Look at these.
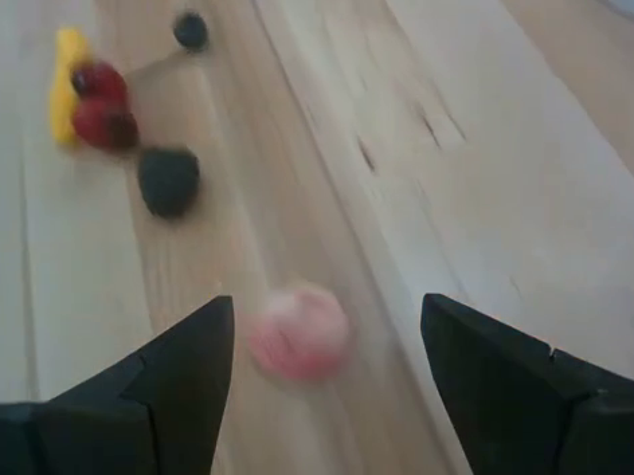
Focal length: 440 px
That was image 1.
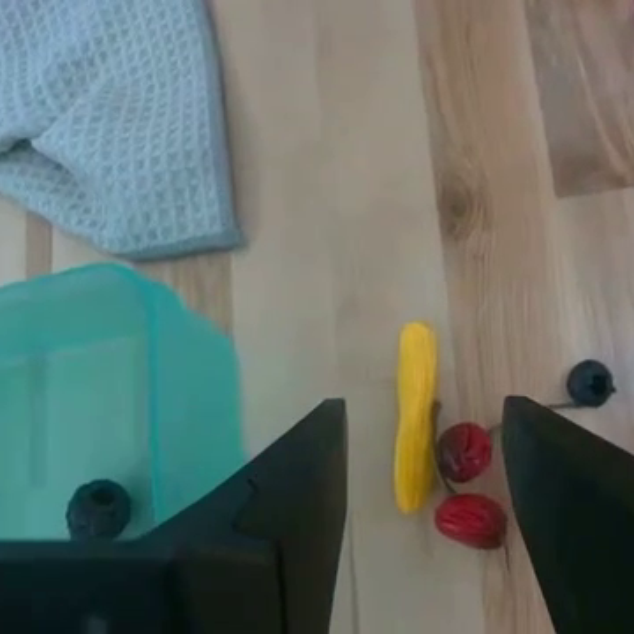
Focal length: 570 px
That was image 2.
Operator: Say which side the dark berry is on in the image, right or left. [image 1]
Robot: Left.
